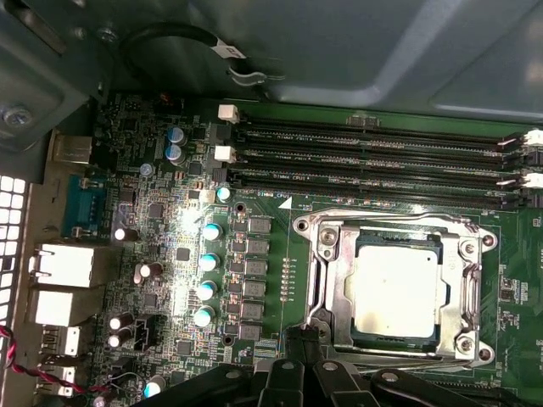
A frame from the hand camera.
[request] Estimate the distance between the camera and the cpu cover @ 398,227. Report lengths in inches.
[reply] 6.6
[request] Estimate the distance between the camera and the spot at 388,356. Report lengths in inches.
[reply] 6.4
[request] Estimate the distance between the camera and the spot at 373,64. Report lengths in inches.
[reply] 5.5
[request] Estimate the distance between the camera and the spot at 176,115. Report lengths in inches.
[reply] 7.0
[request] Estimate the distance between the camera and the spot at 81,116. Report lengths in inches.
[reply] 6.5
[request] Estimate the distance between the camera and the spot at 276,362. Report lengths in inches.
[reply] 4.2
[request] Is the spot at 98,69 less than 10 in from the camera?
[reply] Yes
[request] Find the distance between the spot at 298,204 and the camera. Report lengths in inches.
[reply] 6.8
